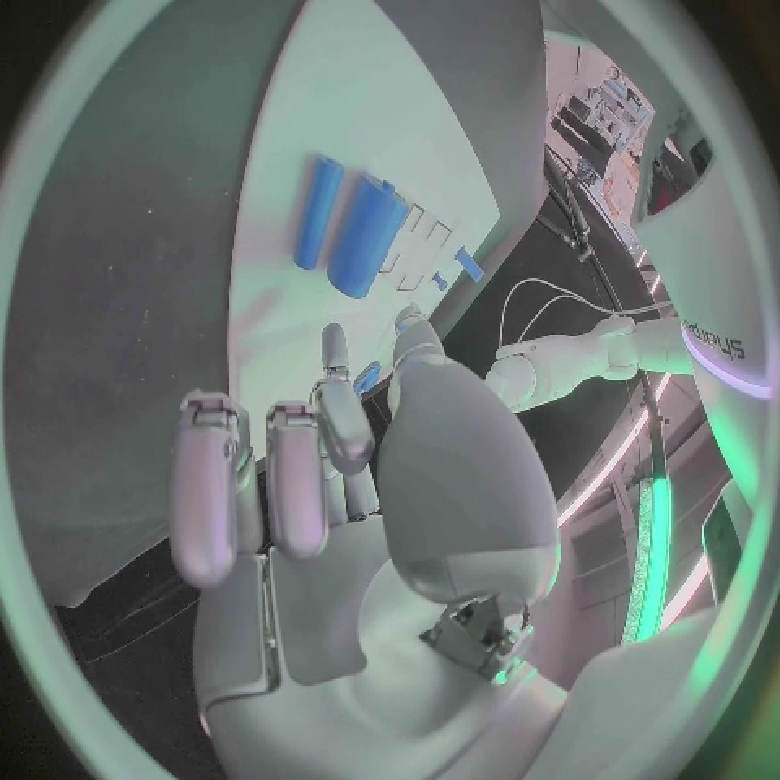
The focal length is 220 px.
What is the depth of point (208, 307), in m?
0.101
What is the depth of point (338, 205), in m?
0.113
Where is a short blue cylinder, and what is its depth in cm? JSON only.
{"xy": [377, 212], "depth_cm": 10.6}
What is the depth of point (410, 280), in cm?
21.8
